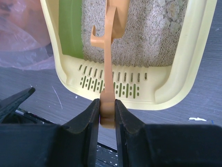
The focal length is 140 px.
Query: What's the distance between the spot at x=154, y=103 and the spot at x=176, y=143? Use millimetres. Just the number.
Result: 205
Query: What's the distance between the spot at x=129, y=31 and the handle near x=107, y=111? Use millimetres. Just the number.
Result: 224
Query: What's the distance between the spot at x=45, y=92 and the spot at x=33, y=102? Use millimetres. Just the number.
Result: 81
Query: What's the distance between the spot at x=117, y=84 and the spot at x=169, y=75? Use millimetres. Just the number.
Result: 88
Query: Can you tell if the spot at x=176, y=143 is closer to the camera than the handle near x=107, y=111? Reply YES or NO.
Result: YES
